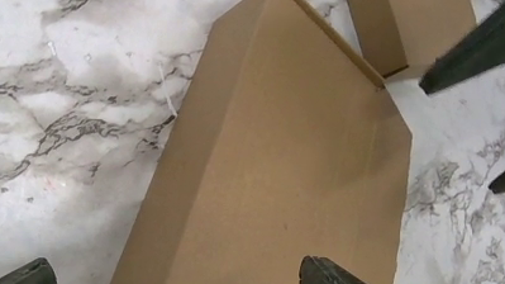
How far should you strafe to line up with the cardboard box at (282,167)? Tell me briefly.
About 4.4 cm to the right.
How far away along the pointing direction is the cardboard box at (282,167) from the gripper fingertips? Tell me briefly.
Estimated 7.3 cm.
